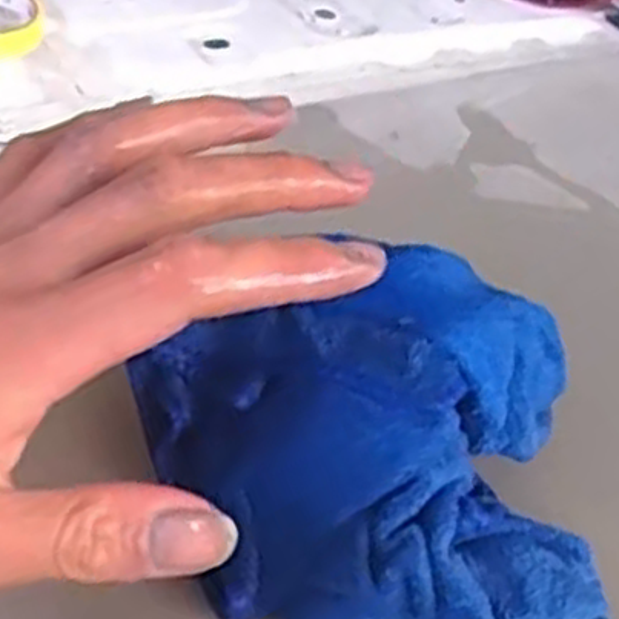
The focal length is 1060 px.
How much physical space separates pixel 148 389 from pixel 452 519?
10.2cm

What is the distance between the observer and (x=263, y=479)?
28.0 cm

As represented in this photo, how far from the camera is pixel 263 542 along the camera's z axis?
27.7 cm

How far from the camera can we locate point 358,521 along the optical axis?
0.855 ft

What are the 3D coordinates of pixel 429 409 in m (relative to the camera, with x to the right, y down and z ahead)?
(0.030, 0.025, 0.266)

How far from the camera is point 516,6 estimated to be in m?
0.781

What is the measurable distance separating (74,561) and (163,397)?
0.246 feet

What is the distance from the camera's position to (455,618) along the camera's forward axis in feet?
0.787

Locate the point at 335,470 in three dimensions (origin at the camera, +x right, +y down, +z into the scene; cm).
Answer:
(0.7, 4.0, 26.8)

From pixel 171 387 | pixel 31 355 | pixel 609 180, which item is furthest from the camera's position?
pixel 609 180

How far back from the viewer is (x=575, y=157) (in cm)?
49.7

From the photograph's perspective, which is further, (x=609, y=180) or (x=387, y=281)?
(x=609, y=180)

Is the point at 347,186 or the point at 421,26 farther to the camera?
the point at 421,26

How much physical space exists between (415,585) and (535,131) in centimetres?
32.0

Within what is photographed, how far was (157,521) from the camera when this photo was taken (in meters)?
0.246

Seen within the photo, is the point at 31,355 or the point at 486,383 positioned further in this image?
the point at 486,383

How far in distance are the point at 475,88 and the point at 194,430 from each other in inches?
11.89

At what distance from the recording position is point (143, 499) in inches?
9.73

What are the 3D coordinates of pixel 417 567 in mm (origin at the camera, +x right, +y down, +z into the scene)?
(25, 59, 245)

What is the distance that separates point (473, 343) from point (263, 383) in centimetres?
6.0

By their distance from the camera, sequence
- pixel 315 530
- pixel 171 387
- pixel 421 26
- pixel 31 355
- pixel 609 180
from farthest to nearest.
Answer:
pixel 421 26 → pixel 609 180 → pixel 171 387 → pixel 315 530 → pixel 31 355

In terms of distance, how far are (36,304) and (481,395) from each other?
0.381 feet

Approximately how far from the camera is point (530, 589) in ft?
0.827
